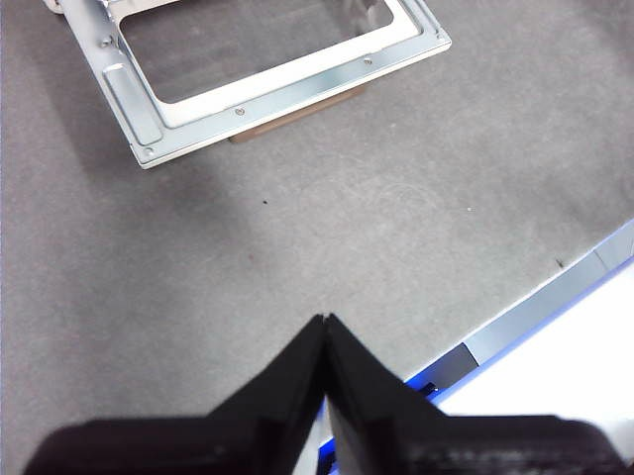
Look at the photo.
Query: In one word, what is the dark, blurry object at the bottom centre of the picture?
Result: Gripper
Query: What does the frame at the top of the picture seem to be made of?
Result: It seems to be made of metal.
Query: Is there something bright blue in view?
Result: Yes, there is.
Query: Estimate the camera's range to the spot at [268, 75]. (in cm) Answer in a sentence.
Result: The distance between the lens and the spot at [268, 75] is 38.0 centimeters.
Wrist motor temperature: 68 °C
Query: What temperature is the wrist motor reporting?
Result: The wrist motor is reporting 68 °C.
